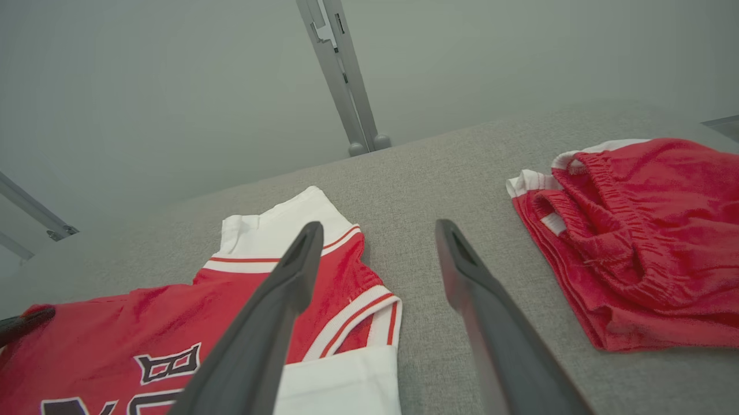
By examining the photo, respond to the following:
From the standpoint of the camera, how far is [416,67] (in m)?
0.590

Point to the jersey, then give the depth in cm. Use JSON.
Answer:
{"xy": [202, 313], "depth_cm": 23.8}

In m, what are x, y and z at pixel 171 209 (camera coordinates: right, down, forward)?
(-0.311, 0.005, 0.442)

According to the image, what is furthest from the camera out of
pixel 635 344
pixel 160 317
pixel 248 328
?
pixel 160 317

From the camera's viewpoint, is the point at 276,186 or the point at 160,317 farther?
the point at 276,186

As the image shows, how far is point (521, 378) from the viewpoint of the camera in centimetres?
5.7

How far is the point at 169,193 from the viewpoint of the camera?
2.594ft

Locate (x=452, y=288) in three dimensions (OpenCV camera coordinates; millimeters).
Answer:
(25, 25, 87)

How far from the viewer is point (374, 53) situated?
575 mm

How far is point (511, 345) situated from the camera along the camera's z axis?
0.204 ft

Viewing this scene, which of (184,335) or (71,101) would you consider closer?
(184,335)

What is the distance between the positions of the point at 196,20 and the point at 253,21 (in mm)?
110

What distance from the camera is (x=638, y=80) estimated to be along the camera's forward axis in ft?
1.951

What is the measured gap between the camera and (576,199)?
201 mm

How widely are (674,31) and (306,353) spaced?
858 mm

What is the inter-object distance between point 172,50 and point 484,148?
626 millimetres

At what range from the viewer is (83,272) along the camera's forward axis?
367 millimetres

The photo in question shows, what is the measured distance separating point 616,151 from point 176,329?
0.382m

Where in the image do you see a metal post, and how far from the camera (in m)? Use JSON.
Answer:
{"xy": [340, 75], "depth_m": 0.599}
